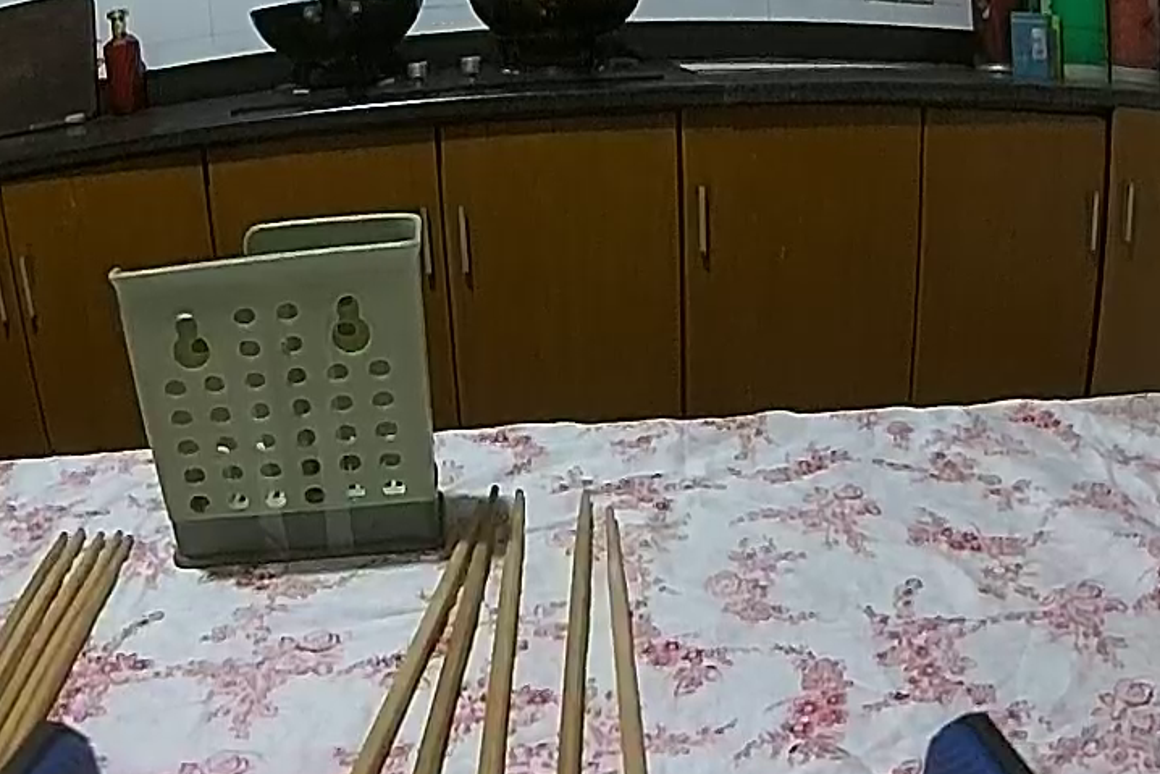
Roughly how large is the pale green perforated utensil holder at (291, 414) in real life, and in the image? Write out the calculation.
Real span: about 13.3 cm
Opposite edges: (137, 401), (429, 381)
Apparent span = sqrt((429 - 137)^2 + (401 - 381)^2) = 293 px
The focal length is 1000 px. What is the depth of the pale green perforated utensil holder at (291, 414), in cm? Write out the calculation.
Depth = focal length * real span / apparent span = 1000 * 13.3 / 293 = 45.4 cm
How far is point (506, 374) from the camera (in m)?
1.680
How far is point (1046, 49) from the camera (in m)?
1.710
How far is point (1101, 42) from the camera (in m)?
1.738
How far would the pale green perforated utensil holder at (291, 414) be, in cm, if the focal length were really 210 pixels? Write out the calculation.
Depth = focal length * real span / apparent span = 210 * 13.3 / 293 = 9.5 cm
